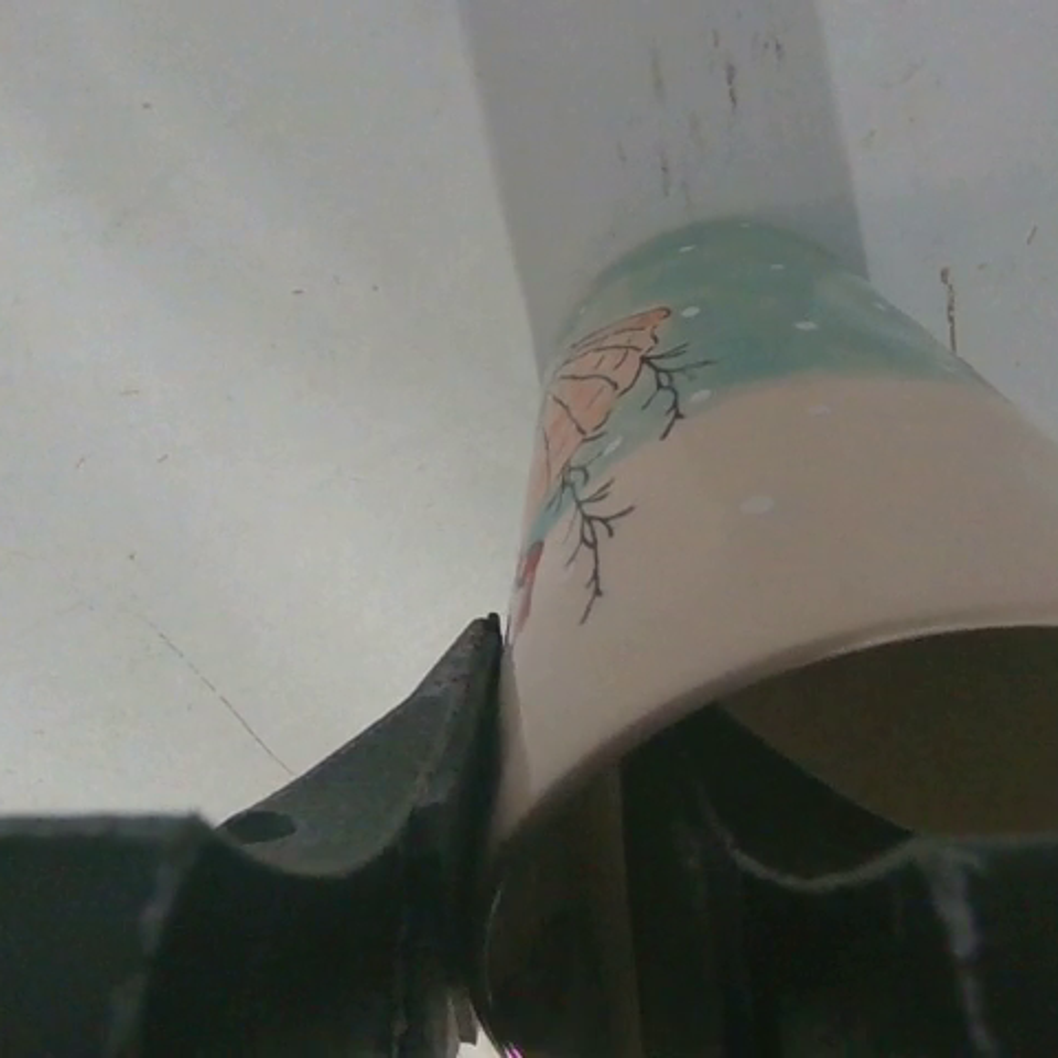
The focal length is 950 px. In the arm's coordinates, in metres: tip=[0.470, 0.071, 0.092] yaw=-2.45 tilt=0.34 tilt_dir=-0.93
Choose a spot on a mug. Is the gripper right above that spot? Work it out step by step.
Mug: pixel (862, 532)
Going straight down, the gripper lands at: (559, 637)
Error right in the image: about 0.028 m
Error up in the image: about 0.047 m
Image right, in the arm's axes = (cos(yaw), sin(yaw)) = (cos(-2.45), sin(-2.45)) = (-0.770, -0.638)
Image up, in the arm's axes = (-sin(yaw), cos(yaw)) = (0.638, -0.770)
Move = error right * image right + error up * image up = 0.028 * (-0.770, -0.638) + 0.047 * (0.638, -0.770) = (0.008, -0.054) m
Target = tip + move = (0.470, 0.071) + (0.008, -0.054) = (0.478, 0.017) m
Distance to move = sqrt(0.008^2 + (-0.054)^2) = 0.055 m
Lined up (within 0.02 m)? 0.055 >= 0.02, so no
